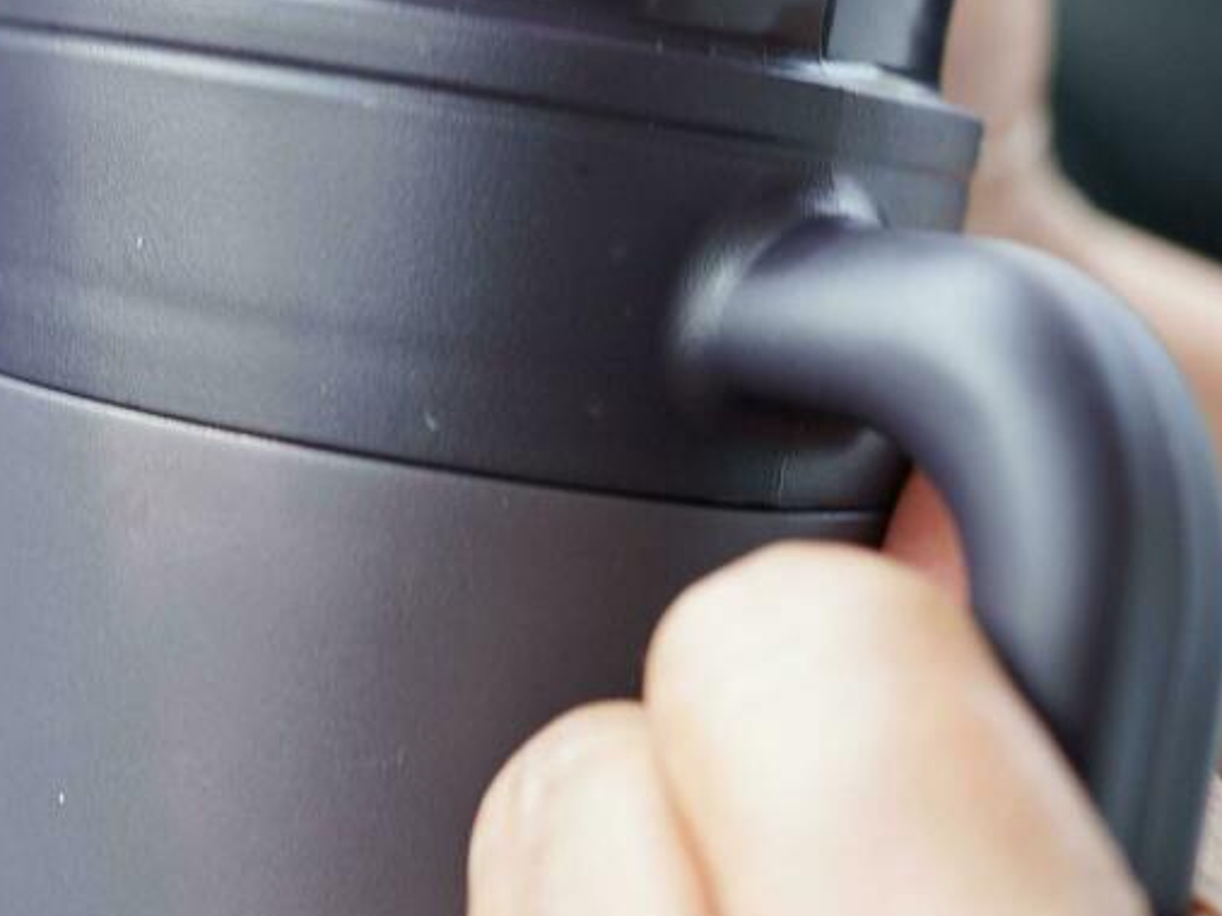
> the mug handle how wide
Just about 20 mm.
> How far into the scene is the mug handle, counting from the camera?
305 mm from the camera.
